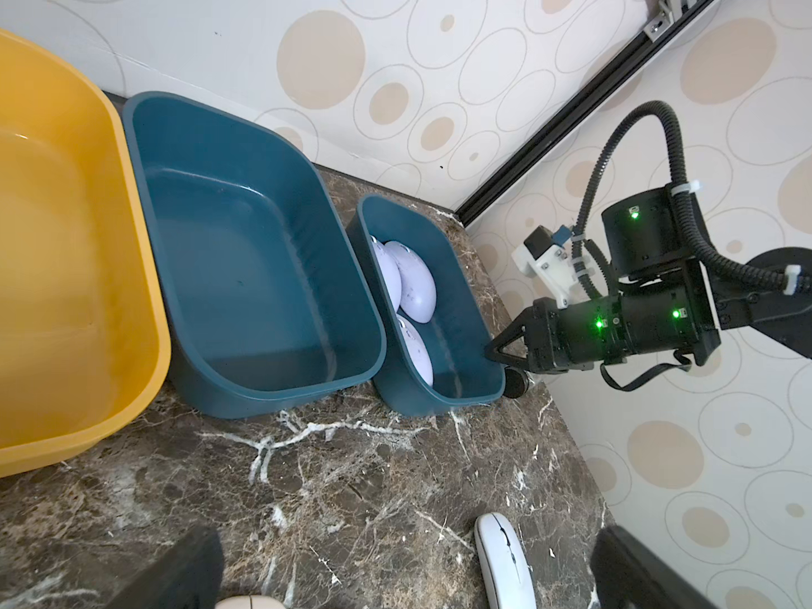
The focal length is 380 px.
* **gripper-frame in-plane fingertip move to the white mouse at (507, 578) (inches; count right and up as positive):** 4, -10
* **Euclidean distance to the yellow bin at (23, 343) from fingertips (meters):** 0.25
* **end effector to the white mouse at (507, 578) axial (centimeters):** 15
